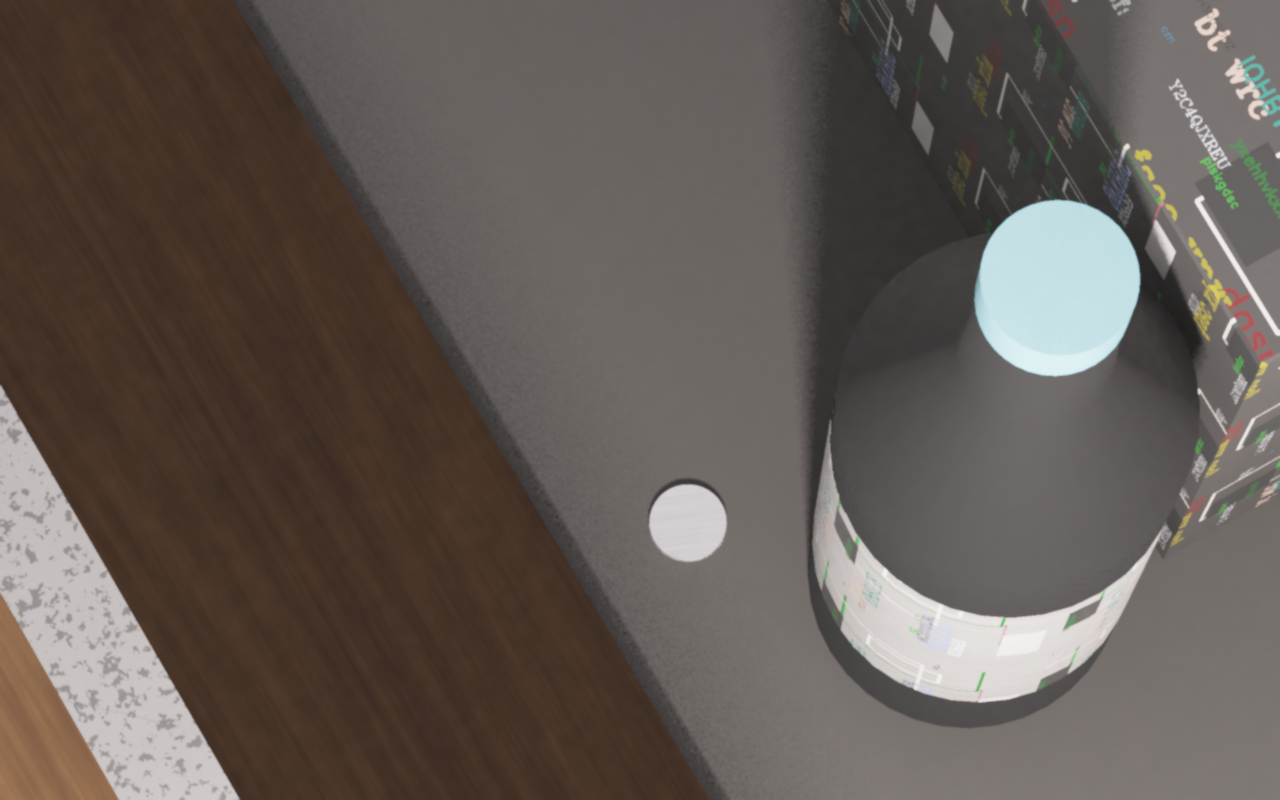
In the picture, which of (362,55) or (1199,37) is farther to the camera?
(362,55)

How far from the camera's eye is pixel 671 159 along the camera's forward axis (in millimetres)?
1353

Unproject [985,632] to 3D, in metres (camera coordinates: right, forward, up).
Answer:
(0.075, 1.195, -0.050)

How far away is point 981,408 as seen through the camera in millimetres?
1096

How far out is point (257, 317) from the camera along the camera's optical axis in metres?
2.070

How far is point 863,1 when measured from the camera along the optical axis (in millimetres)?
1317

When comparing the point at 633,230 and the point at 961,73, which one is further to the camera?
the point at 633,230

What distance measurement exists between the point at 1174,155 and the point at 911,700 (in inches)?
8.28

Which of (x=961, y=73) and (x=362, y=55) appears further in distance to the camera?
(x=362, y=55)

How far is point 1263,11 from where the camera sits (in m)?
1.142

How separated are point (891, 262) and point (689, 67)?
7.0 cm

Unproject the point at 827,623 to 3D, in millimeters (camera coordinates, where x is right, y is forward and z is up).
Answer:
(44, 1306, -53)

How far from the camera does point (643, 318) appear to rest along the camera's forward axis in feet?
4.412

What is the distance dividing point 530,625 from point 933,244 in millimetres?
715

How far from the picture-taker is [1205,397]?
1.190 metres

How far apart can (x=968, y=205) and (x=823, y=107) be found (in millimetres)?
51

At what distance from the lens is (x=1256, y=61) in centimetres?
114.0

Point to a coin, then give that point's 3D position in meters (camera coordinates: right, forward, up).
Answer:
(688,523), at (0.012, 1.332, -0.030)
